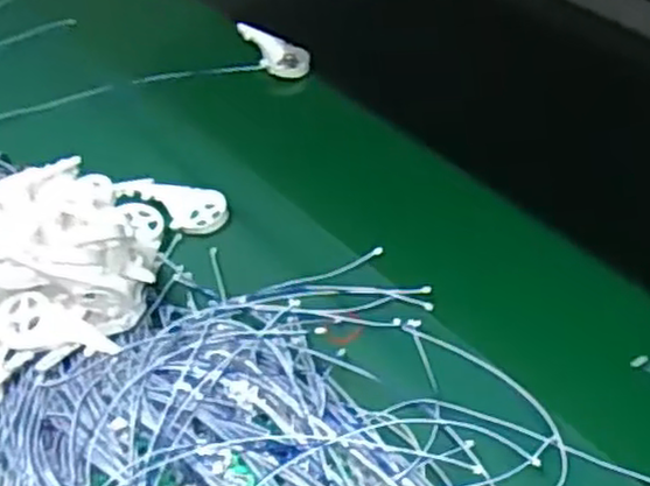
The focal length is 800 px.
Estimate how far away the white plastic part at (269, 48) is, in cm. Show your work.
Edges: (236, 28), (310, 61)
Physical size: about 8.7 cm
Apparent size = sqrt((310 - 236)^2 + (61 - 28)^2) = 81 px
Depth = focal length * physical size / apparent size = 800 * 8.7 / 81 = 85.9 cm
